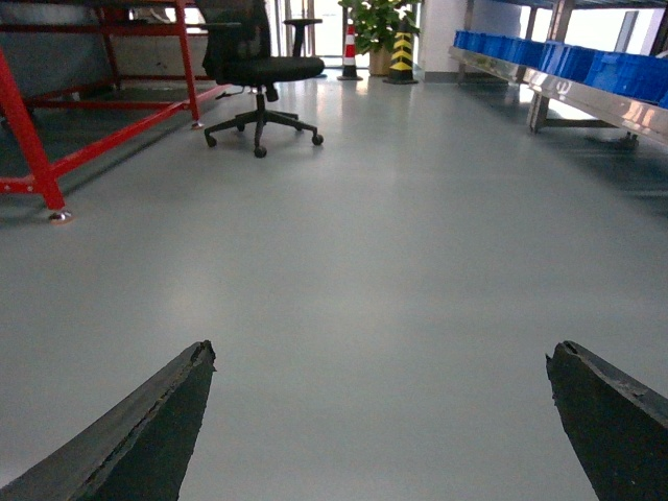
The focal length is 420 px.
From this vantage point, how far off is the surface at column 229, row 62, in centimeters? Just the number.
202.5

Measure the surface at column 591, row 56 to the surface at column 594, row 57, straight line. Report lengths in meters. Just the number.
0.111

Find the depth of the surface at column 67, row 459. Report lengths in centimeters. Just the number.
6.6

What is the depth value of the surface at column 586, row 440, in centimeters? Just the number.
8.7

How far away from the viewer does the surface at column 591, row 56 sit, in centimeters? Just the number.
189.0

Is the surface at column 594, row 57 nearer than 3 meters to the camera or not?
Yes

